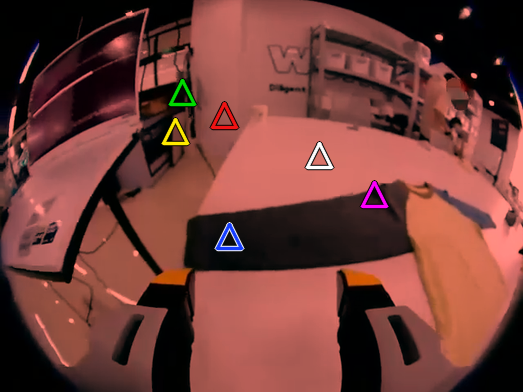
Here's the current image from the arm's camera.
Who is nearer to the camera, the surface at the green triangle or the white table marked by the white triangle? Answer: The white table marked by the white triangle
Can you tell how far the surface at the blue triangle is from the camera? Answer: 21.0 cm
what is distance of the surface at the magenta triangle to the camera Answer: 28.3 cm
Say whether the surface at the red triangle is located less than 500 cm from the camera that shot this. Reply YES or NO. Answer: YES
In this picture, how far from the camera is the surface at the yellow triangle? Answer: 187.3 cm
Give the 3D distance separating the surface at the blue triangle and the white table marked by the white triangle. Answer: 33.4 cm
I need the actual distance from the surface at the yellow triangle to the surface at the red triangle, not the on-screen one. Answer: 72.0 cm
